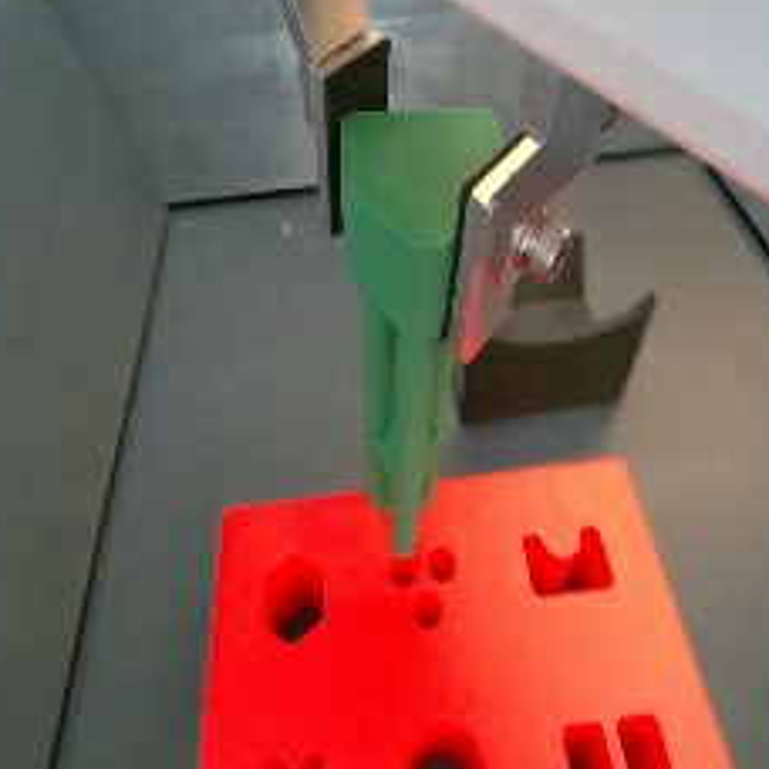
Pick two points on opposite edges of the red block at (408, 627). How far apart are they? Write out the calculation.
Actual size ≈ 22.8 cm
Edge pixels: (214, 627), (682, 627)
Apparent size = 682 − 214 = 468 px
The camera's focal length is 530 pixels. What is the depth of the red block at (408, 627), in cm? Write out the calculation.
Distance from the camera = focal length × actual size / apparent size = 530 × 22.8 / 468 = 25.8 cm
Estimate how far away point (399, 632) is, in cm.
25.7
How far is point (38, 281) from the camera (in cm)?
36.7
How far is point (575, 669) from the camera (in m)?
0.244
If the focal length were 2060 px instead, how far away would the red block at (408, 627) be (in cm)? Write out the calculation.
Distance from the camera = focal length × actual size / apparent size = 2060 × 22.8 / 468 = 100.4 cm
